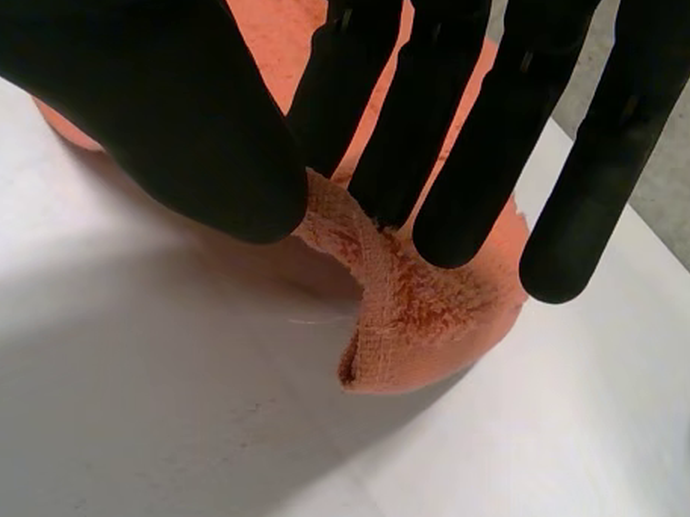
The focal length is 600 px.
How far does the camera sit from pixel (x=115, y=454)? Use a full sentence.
The distance between the lens and pixel (x=115, y=454) is 130 millimeters.

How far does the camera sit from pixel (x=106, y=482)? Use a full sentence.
The distance between the lens and pixel (x=106, y=482) is 125 millimeters.

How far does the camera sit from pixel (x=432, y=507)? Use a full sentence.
The distance between the lens and pixel (x=432, y=507) is 173 millimeters.

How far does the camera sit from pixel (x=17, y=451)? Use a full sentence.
The distance between the lens and pixel (x=17, y=451) is 120 millimeters.

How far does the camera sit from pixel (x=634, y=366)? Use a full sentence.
The distance between the lens and pixel (x=634, y=366) is 328 millimeters.

